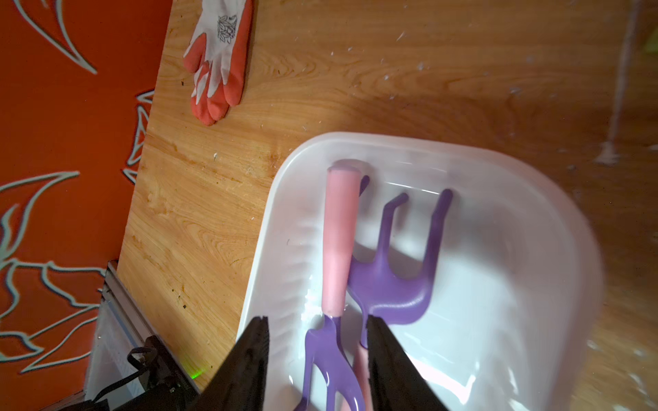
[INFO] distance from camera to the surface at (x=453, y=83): 0.167 meters
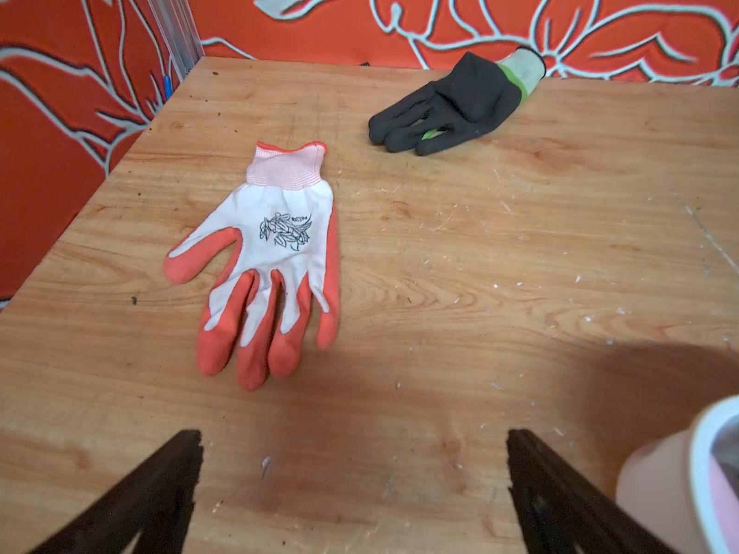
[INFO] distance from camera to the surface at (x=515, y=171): 0.309 meters
